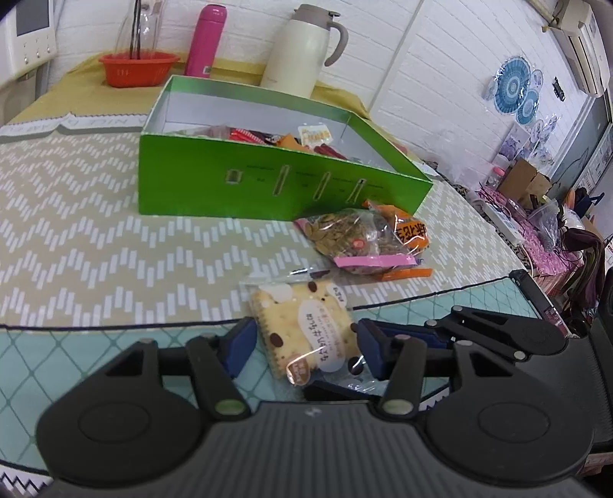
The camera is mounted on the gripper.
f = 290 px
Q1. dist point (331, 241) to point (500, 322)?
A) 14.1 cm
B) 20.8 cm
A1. A

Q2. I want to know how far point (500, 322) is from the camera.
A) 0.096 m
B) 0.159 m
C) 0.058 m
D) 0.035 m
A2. B

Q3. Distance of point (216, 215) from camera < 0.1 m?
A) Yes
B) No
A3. B

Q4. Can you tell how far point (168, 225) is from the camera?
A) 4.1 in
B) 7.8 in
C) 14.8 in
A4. B

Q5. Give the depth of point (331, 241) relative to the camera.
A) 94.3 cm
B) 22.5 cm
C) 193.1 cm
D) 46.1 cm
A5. B

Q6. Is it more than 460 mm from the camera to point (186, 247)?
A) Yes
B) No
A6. B

